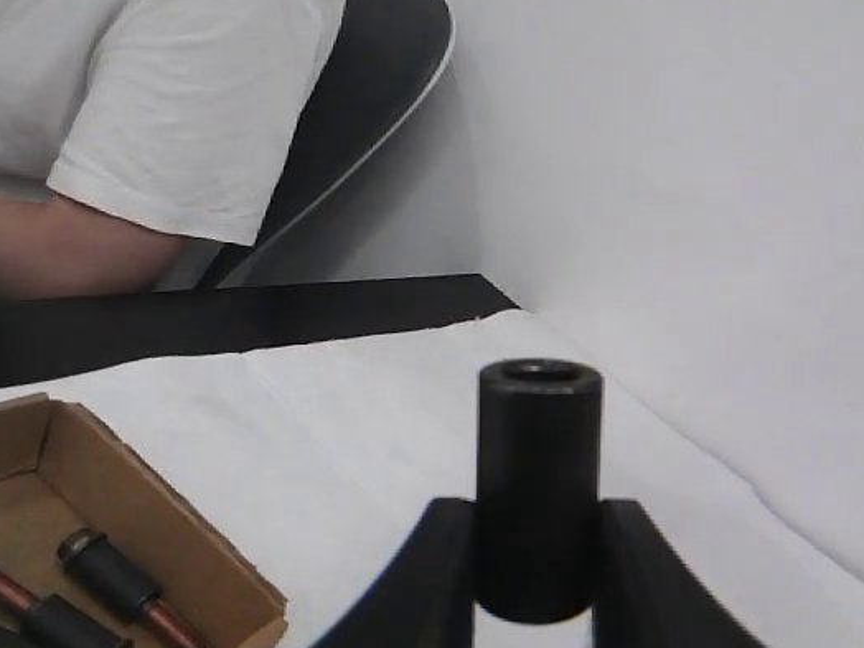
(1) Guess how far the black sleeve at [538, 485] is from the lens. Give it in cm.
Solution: 10.7
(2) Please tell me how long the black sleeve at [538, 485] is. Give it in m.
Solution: 0.036
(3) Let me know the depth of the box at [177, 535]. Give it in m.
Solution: 0.349
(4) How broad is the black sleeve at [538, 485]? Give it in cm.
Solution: 1.6
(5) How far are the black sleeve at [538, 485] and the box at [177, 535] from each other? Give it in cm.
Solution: 29.3
